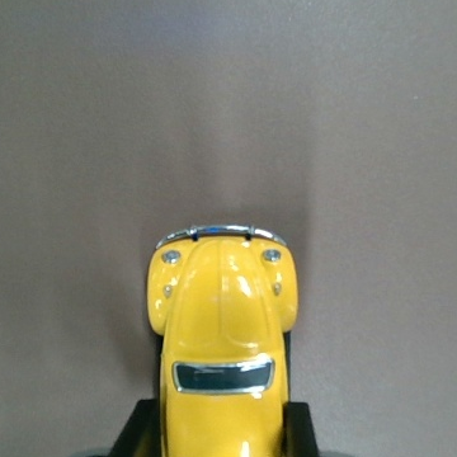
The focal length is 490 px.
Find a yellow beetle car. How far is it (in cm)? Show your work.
Pixel: (222, 281)
Edges: (160, 385), (288, 385)
Size in pixels = 288 - 160 = 128 px
Actual size ≈ 3.7 cm
Distance from the camera = focal length × actual size / size in pixels = 490 × 3.7 / 128 = 14.2 cm
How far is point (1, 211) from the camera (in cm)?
15.3
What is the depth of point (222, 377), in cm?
13.7
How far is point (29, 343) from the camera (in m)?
0.16
